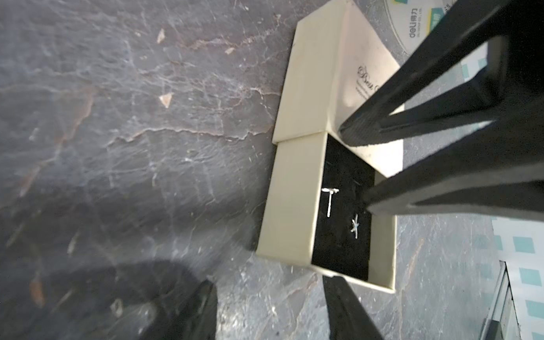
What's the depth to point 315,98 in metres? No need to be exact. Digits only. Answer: 0.12
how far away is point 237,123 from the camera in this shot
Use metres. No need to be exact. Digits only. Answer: 0.12
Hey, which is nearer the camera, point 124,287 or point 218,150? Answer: point 124,287
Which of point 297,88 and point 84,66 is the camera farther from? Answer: point 297,88
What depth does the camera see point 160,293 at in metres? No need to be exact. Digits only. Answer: 0.09
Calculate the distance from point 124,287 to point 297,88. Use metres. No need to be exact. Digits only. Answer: 0.11
